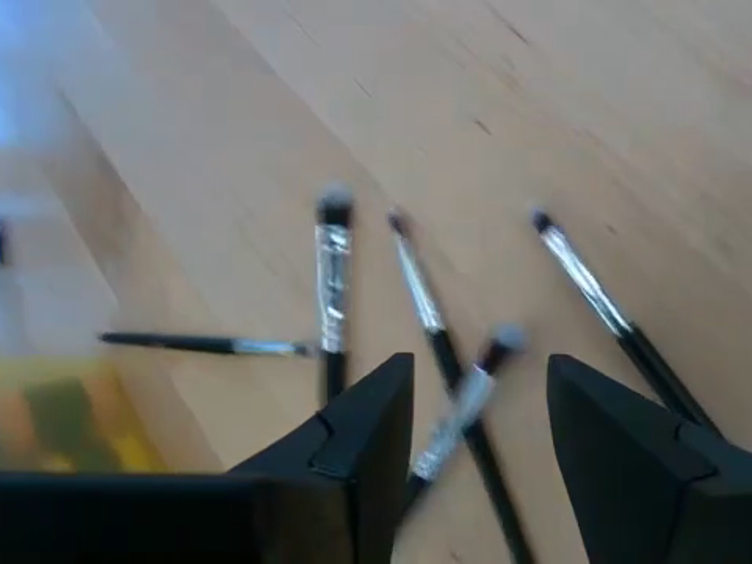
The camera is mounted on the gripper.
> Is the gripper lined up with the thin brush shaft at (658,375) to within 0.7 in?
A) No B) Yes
A
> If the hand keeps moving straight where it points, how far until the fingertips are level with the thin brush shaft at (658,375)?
0.9 cm
